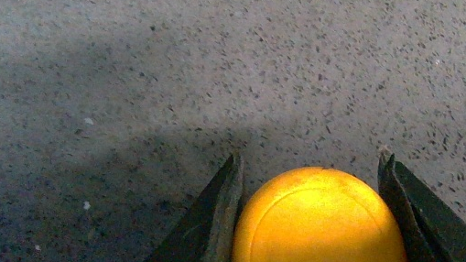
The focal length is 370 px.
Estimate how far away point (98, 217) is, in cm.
14.5
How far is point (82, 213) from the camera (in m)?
0.15
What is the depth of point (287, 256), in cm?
7.4
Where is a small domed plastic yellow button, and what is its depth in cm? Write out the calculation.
Location: (319, 237)
Edges: (235, 234), (400, 234)
Size in the image = 400 - 235 = 165 px
Actual size ~ 3.6 cm
Depth = focal length * actual size / size in the image = 370 * 3.6 / 165 = 8.1 cm
